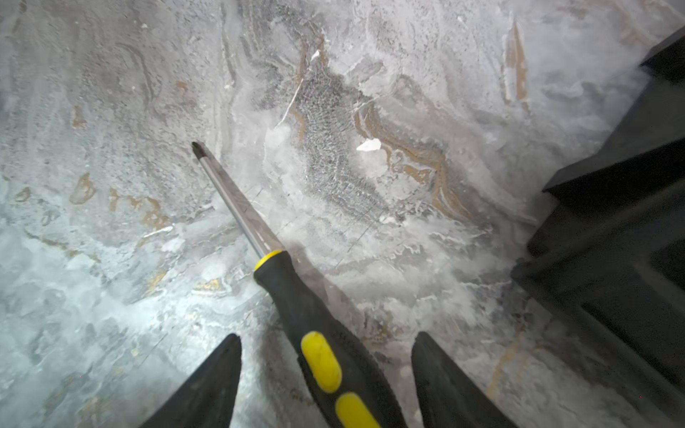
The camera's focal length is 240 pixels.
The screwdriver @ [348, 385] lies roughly 1.8 cm from the fingertips.
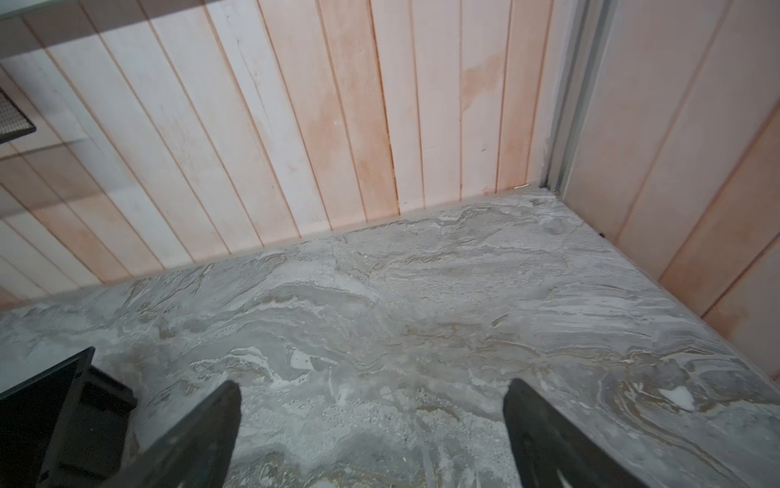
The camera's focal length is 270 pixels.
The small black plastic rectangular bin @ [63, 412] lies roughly 34.4 cm from the fingertips.
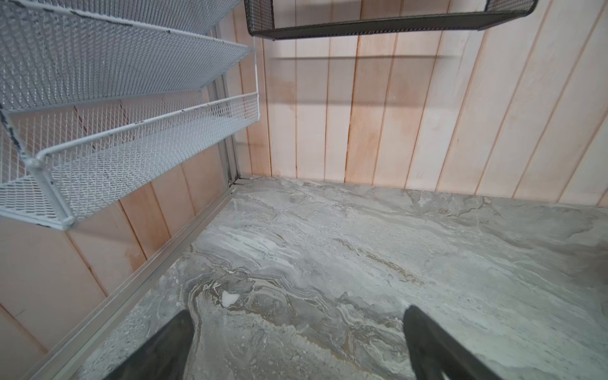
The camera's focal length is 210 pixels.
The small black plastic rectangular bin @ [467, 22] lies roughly 39.0 cm from the fingertips.
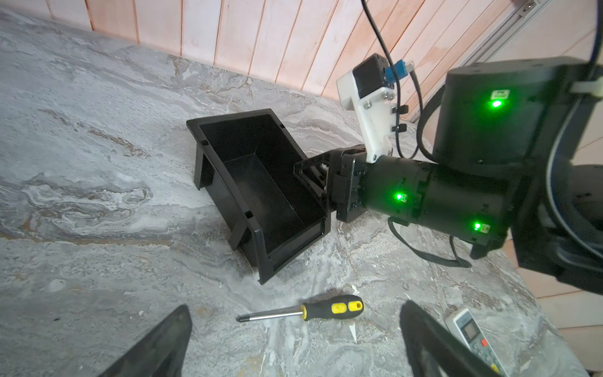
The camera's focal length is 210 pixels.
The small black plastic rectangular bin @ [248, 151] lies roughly 27.0 cm from the fingertips.
